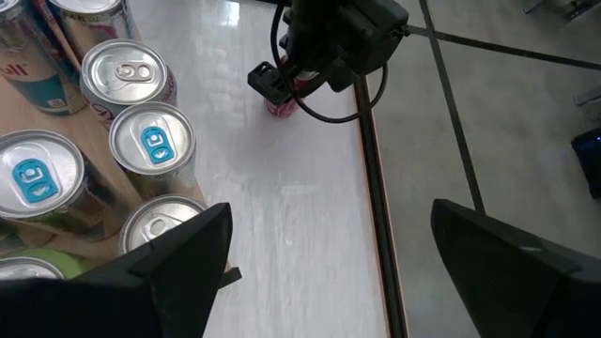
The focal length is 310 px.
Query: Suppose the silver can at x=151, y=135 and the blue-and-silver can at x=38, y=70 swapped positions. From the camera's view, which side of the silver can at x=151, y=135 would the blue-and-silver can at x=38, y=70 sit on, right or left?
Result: Right.
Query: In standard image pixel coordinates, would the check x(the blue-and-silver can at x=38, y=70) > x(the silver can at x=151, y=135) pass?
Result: No.
